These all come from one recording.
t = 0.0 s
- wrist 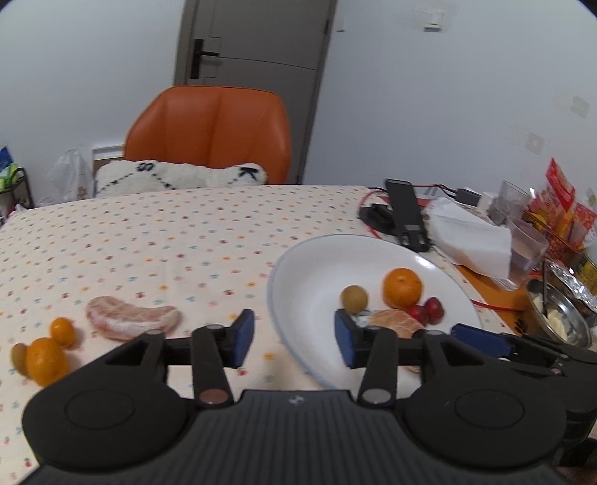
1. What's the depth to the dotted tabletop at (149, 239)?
0.311 m.
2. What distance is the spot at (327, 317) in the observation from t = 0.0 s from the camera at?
0.251 m.
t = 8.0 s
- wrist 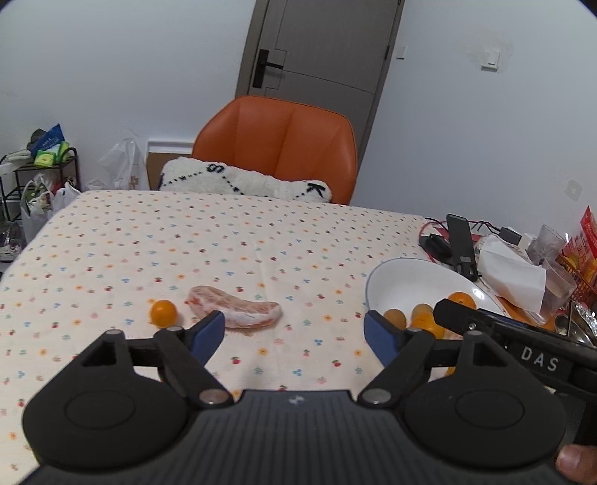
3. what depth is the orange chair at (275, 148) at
0.792 m.
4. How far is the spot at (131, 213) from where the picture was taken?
0.366 m.
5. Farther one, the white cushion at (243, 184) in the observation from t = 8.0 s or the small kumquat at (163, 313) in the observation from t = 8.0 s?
The white cushion.
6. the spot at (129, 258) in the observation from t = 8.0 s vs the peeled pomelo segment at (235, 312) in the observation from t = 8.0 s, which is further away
The spot at (129, 258) in the observation from t = 8.0 s.
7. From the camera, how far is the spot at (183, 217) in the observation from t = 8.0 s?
0.382 m.
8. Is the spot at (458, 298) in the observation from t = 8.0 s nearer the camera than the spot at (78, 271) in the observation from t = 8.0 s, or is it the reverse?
The spot at (78, 271) in the observation from t = 8.0 s.
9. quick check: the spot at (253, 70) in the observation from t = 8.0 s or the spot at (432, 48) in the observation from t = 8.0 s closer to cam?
The spot at (432, 48) in the observation from t = 8.0 s.
